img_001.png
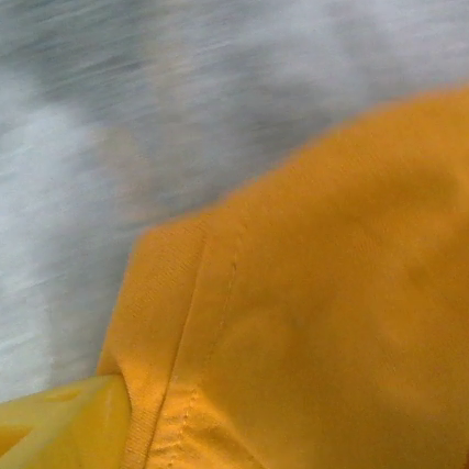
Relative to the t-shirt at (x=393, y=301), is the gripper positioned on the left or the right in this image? left
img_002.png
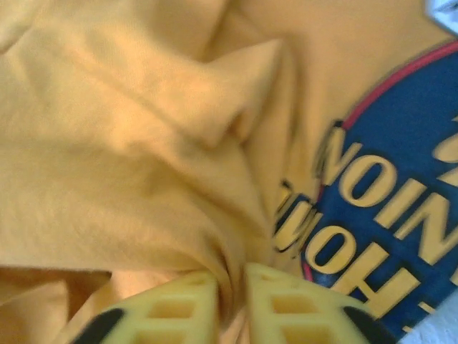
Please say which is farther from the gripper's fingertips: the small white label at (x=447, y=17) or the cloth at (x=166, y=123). the small white label
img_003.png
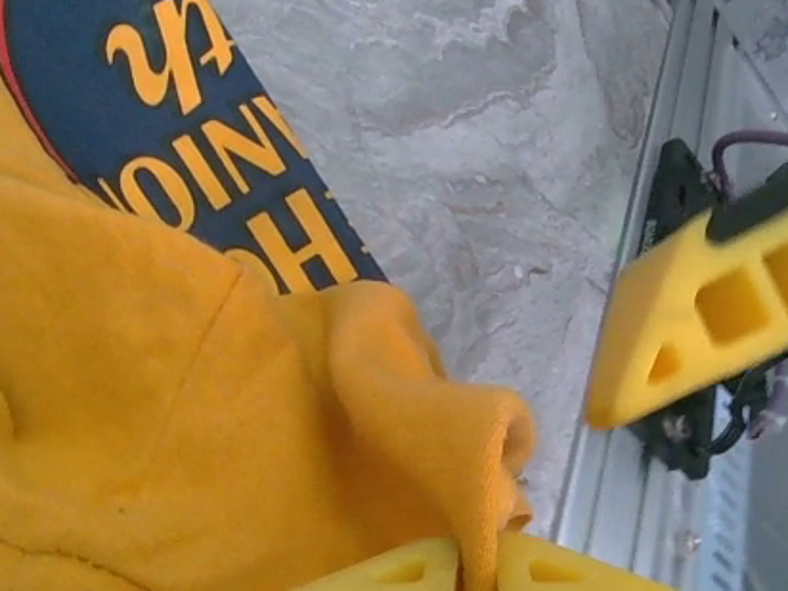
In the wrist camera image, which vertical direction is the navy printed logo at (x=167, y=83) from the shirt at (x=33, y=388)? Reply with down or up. up
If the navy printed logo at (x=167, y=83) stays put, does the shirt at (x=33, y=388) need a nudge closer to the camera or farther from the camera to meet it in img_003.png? farther
